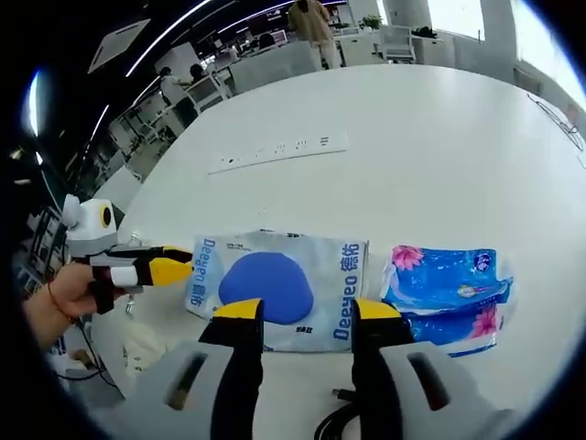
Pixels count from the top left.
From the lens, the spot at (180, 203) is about 35.8 cm away.
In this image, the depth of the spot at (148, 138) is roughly 327.0 cm.
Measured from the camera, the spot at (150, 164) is 324.4 cm away.
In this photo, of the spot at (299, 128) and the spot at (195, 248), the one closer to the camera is the spot at (195, 248).
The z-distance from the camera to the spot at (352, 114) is 35.6 cm.
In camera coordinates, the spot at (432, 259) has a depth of 15.7 cm.
